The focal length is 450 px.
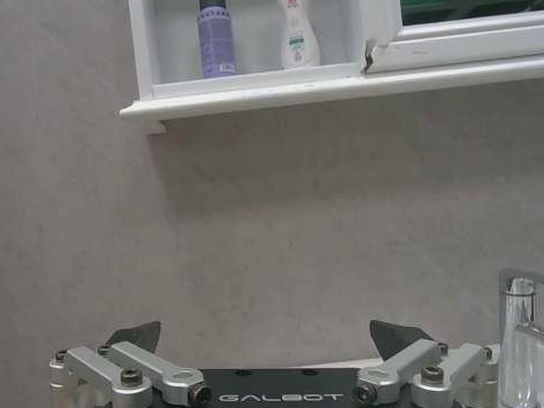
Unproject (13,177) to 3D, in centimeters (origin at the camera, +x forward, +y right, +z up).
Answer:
(64.3, -38.4, 3.9)

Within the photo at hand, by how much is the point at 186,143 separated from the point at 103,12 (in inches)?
8.86

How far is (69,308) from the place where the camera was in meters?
0.650

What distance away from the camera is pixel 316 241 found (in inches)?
26.17

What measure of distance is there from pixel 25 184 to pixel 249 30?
1.306 feet

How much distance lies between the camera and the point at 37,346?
0.648m

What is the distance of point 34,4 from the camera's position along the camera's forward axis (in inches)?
25.28

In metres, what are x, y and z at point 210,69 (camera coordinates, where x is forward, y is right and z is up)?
(0.572, -0.078, 0.170)

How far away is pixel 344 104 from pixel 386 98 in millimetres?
61

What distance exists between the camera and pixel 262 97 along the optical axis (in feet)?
1.769

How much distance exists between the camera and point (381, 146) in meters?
0.668

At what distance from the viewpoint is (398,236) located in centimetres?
67.0

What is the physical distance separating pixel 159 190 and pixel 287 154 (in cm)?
19.4

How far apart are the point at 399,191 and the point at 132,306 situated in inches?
16.93

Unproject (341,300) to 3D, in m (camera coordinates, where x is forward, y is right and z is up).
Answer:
(0.668, 0.101, -0.143)

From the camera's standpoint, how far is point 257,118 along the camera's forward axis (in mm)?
659

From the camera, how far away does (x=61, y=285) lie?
0.649 metres

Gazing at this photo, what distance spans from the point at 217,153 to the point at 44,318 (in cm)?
36.1
